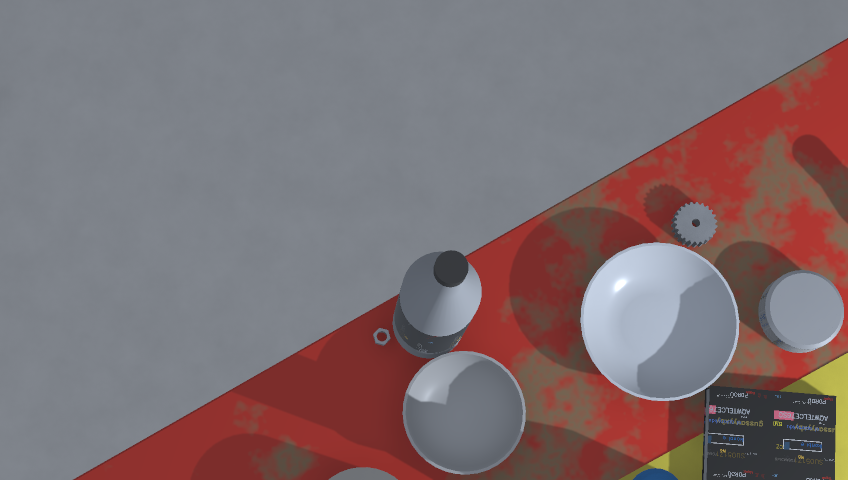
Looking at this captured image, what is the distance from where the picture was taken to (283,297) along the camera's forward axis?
93.14 inches

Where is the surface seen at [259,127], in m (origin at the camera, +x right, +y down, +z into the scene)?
(-0.248, -0.169, 2.418)

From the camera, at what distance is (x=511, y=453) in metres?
1.68

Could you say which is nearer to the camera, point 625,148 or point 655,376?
point 655,376

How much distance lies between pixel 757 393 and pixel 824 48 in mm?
980

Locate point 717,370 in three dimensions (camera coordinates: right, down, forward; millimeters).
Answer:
(306, 136, 1676)

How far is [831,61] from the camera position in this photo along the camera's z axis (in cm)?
179.3

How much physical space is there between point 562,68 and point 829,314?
0.87 m

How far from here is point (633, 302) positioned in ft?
5.63

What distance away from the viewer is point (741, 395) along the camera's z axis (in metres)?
1.68

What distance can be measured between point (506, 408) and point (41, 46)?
1105 mm

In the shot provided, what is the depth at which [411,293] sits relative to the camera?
1.50 m

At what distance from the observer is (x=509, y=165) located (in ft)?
7.98

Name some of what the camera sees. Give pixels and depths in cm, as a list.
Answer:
- bottle [436, 303]: 147.6 cm
- bowl [659, 321]: 171.3 cm

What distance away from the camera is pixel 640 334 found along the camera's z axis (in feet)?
5.61

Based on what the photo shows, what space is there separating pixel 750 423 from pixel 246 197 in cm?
97.3

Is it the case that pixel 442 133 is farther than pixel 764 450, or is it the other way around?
pixel 442 133
